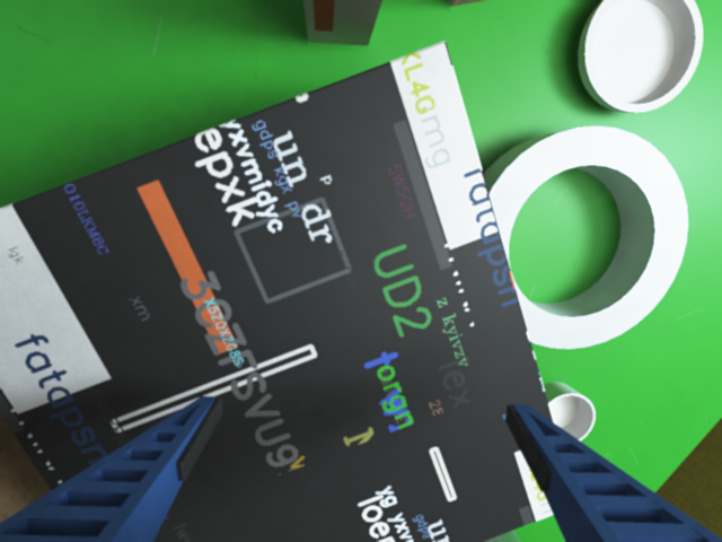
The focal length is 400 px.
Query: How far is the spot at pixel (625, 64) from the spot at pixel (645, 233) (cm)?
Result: 8.5cm
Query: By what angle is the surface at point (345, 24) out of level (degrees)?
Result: 90 deg
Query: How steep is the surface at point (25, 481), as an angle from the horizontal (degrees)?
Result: 90 deg
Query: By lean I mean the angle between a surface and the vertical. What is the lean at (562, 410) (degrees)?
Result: 90 deg
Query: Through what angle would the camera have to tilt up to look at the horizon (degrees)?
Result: 77 deg
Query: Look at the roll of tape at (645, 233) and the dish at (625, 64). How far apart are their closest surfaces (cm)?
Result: 1.2cm
